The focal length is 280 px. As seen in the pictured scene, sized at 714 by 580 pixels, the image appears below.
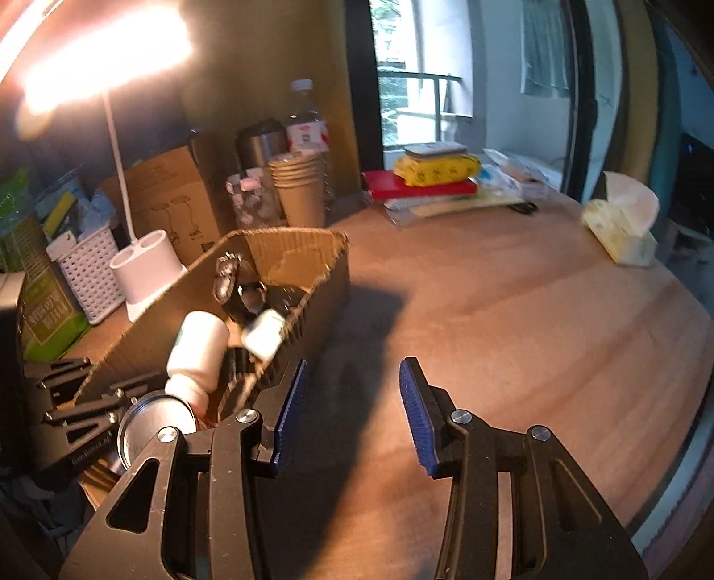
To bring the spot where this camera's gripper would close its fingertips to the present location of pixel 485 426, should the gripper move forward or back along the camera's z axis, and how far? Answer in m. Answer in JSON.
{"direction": "back", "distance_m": 0.059}

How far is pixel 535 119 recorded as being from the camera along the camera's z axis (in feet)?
5.26

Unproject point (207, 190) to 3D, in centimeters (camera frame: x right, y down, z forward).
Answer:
(-19.0, -13.2, 30.7)

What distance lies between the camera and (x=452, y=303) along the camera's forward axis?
0.25 m

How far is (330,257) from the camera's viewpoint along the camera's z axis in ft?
0.81

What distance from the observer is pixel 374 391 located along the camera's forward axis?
188 millimetres

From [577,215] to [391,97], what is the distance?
211.6cm

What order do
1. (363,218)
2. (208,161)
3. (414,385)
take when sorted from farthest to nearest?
(363,218) → (208,161) → (414,385)

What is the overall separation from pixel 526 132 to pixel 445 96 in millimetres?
791

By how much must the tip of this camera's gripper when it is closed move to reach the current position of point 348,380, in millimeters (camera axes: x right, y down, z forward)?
(-4, 29, 68)

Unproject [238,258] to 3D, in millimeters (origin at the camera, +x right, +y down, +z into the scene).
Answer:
(-95, -27, 216)

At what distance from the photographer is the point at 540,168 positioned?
1.61 m

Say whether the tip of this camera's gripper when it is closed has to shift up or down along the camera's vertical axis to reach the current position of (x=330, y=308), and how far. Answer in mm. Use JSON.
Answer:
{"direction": "up", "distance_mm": 23}

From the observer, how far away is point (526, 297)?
23.9 centimetres

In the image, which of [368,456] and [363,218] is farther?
[363,218]

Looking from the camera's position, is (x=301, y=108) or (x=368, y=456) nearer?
(x=368, y=456)

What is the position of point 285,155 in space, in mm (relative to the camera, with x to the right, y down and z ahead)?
(-97, -198, 358)

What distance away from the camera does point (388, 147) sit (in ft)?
7.01

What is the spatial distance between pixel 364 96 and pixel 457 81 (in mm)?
1953

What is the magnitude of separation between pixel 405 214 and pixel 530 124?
7.715ft

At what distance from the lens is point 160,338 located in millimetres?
185

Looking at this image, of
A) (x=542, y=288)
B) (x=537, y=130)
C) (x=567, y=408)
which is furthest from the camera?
(x=537, y=130)

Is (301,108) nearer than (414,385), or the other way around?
(414,385)

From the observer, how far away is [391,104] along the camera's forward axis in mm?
1918

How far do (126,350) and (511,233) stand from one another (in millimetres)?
452

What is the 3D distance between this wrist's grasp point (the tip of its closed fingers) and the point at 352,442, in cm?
6.7

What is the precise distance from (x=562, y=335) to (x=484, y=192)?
0.31 m
